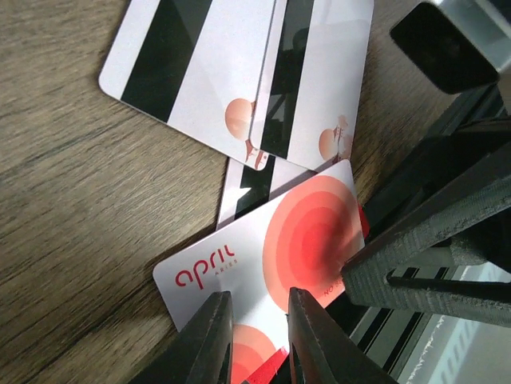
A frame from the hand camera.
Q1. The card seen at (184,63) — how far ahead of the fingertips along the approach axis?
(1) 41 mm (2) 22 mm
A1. 2

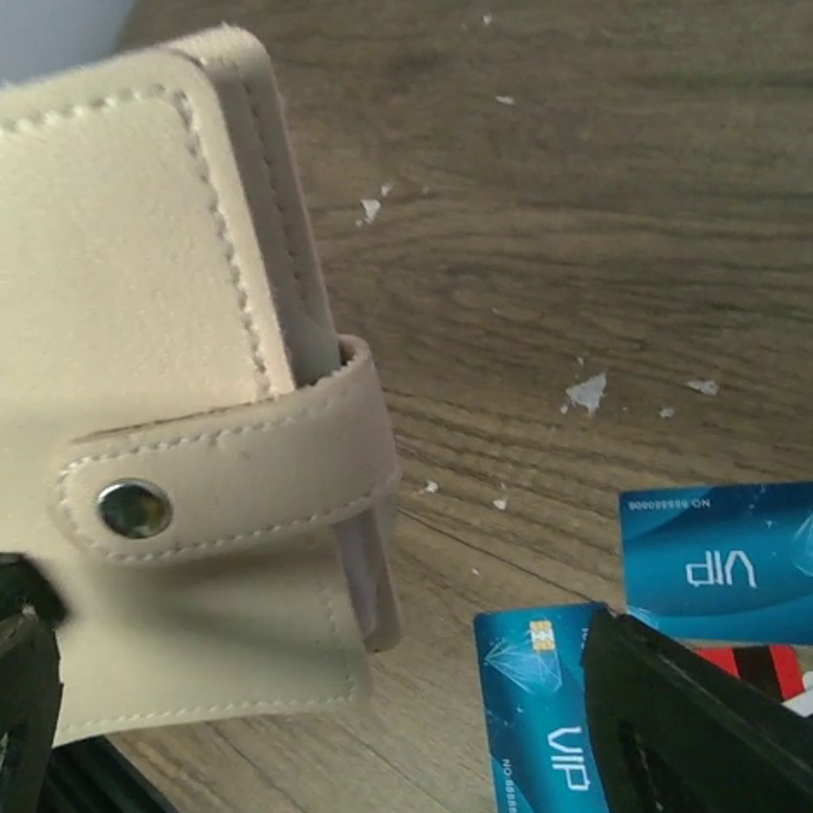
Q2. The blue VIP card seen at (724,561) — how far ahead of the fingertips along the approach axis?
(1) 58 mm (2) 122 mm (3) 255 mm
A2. 2

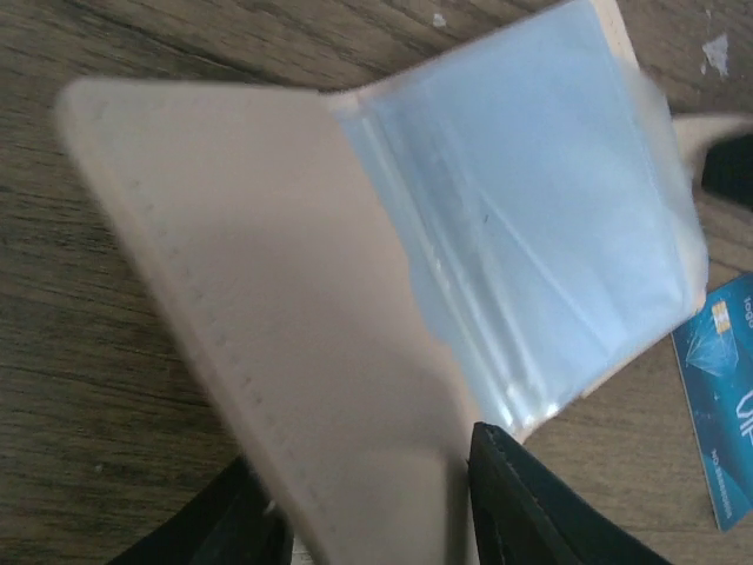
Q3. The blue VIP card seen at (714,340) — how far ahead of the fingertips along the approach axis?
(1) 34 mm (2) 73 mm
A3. 2

